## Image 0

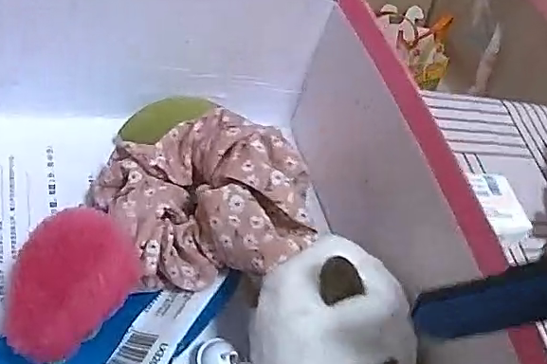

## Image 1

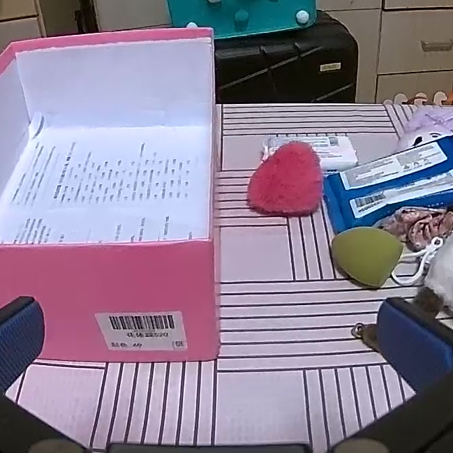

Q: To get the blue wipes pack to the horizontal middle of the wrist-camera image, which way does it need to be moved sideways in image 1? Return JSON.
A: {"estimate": "left"}
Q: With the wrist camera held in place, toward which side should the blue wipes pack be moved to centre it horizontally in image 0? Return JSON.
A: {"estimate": "right"}
